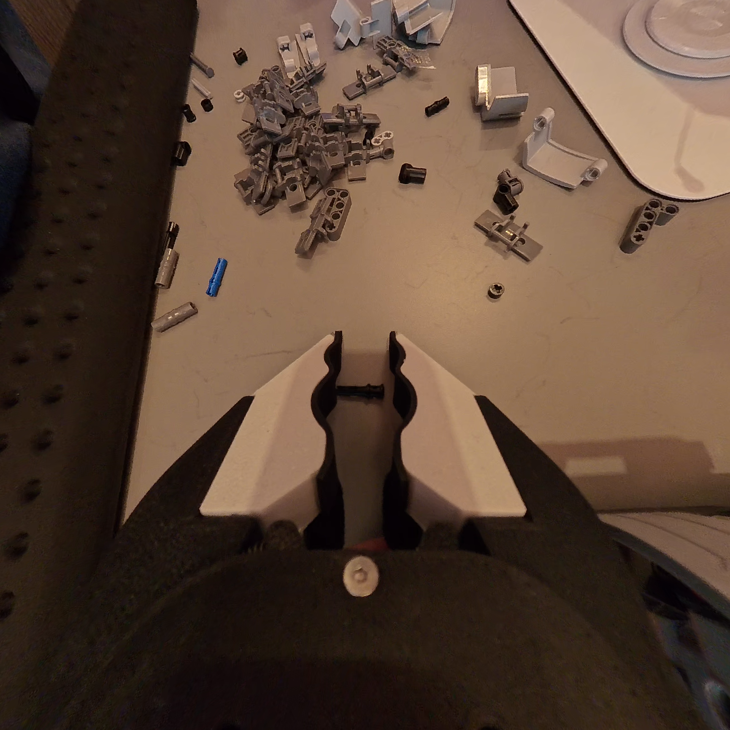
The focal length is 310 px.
Input: Nearer to camera: point [142, 122], or point [446, 718]?
Output: point [446, 718]
Input: What's the z-distance of point [337, 399] from the camera? Answer in inches. A rough figure will do. Leave out the unit.
Output: 6
Input: Point [573, 219] — depth? Answer in inches. A rough figure will do. Leave out the unit.
Output: 7
Input: In three-dimensional space, how far apart are point [573, 219] and point [553, 0]? Answer in inches. A rough figure will do. Leave out the unit.
Output: 7
Input: Which would the camera see as farther away: point [727, 647] or point [589, 58]?
Output: point [589, 58]
Input: I want to know how far point [553, 0] is from the camera. Answer in inches. A rough figure will do. Leave out the unit.
Output: 9
